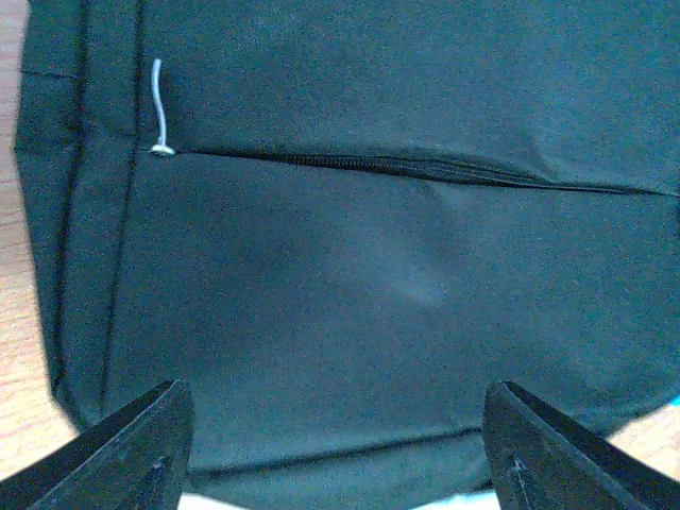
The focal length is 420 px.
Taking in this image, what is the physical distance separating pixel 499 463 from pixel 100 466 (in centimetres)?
7.3

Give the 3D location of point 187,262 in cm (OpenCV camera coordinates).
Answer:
(-6.1, 0.2, 17.1)

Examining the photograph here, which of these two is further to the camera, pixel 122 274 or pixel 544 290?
pixel 544 290

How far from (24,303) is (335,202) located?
141 millimetres

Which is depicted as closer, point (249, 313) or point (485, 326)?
point (249, 313)

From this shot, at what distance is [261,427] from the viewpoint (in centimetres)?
17.1

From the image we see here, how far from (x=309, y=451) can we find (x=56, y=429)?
0.11 metres

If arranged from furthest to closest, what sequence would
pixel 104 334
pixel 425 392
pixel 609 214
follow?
1. pixel 609 214
2. pixel 425 392
3. pixel 104 334

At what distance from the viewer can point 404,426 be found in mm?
191

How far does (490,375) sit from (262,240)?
0.439 feet

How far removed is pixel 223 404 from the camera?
167 mm

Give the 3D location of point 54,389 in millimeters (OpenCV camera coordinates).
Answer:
(-109, 51, 159)

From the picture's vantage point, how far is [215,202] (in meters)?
0.17

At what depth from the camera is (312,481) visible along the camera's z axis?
0.18 meters

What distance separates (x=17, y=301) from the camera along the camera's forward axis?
176 millimetres

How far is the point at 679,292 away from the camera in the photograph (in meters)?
0.26

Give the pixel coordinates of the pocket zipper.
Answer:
(404, 167)

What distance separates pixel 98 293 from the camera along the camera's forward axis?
0.531ft
